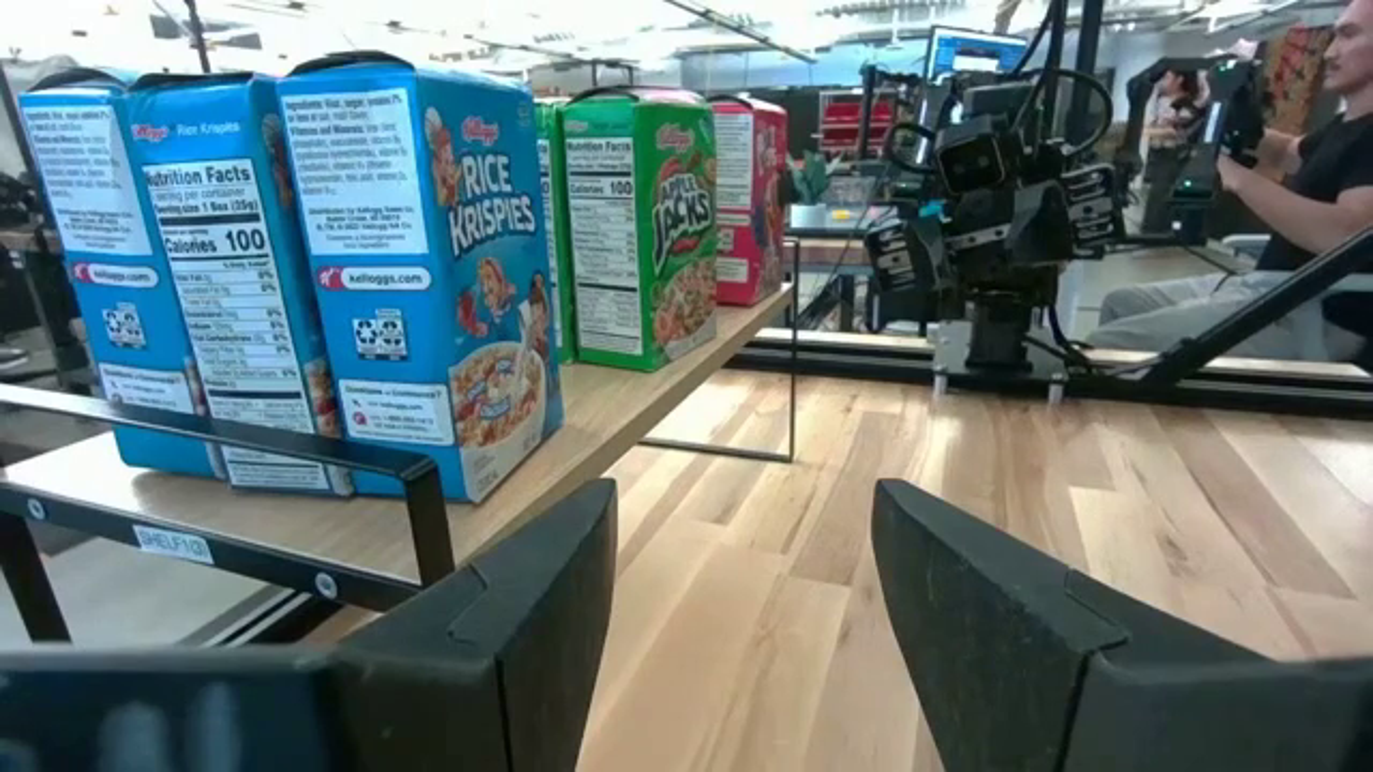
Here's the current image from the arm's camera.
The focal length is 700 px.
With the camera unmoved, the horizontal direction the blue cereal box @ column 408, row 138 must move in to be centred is right.
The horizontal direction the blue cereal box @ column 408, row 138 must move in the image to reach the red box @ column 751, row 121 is right.
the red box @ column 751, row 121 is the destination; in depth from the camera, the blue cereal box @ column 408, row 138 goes farther
